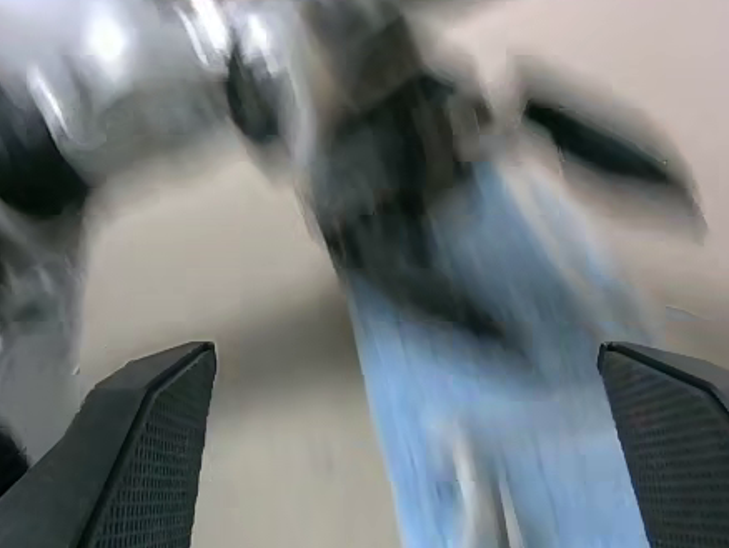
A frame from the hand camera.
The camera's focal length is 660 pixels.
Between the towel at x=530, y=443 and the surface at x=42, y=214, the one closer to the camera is the towel at x=530, y=443.
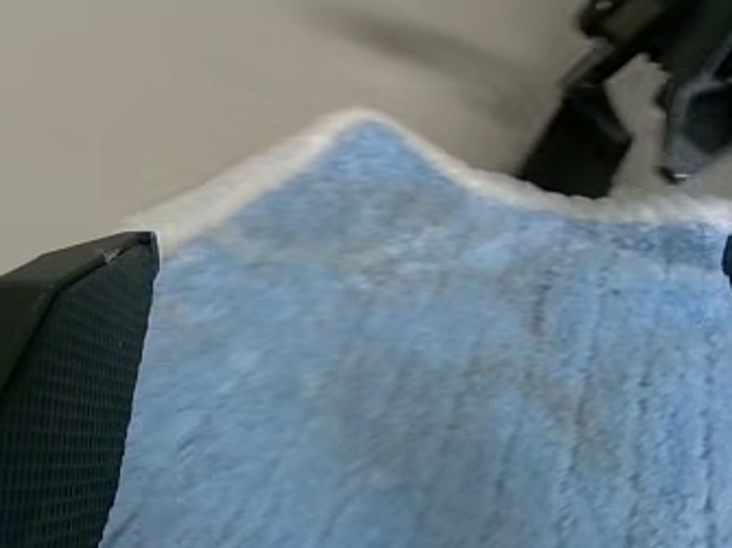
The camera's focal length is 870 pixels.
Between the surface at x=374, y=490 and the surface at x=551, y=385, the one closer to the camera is the surface at x=374, y=490.
